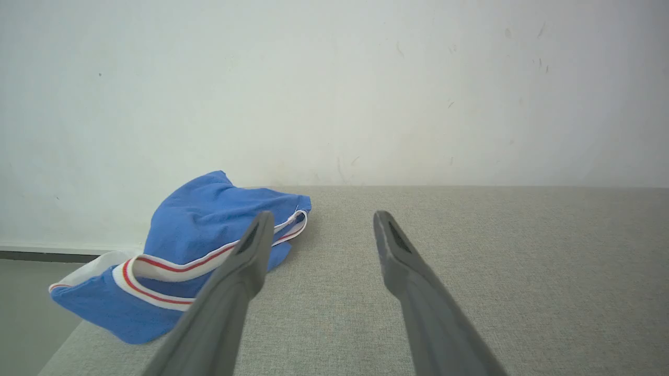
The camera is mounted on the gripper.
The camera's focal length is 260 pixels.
The spot at [79, 16] lies at roughly 49.6 centimetres from the camera.
The garment at [204, 235] has a depth from the camera of 27.4 centimetres.
From where the picture was taken, the spot at [445, 14] is about 47.1 centimetres away.
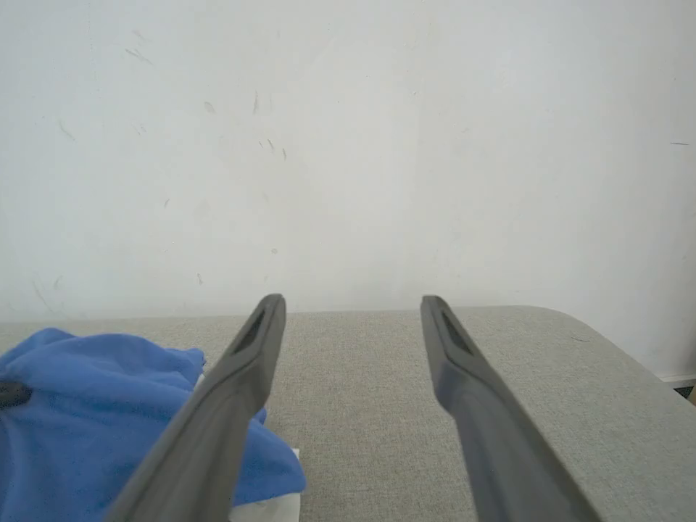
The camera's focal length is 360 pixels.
The garment at [74, 428] lies at roughly 16.3 centimetres from the camera.
The spot at [305, 496] has a depth from the camera of 23.3 centimetres.
From where the picture was taken, the spot at [681, 375] is about 76.7 centimetres away.
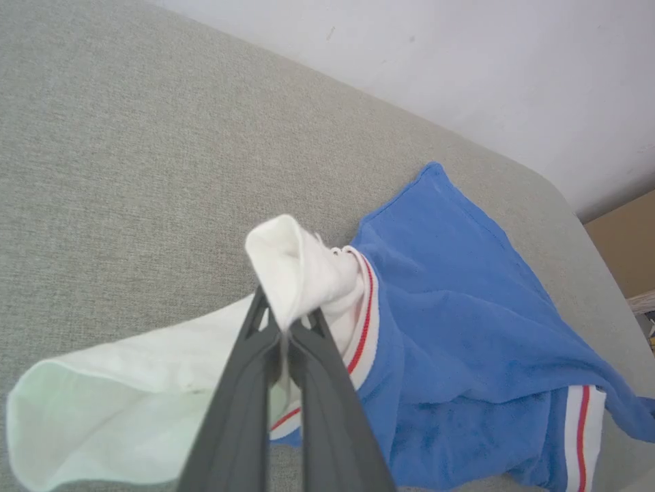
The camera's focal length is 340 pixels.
The spot at [477, 173] lies at roughly 47.7 centimetres from the camera.
The spot at [595, 192] has a depth from the camera of 103.8 centimetres.
From where the picture was taken, the spot at [10, 427] is about 12.4 centimetres away.
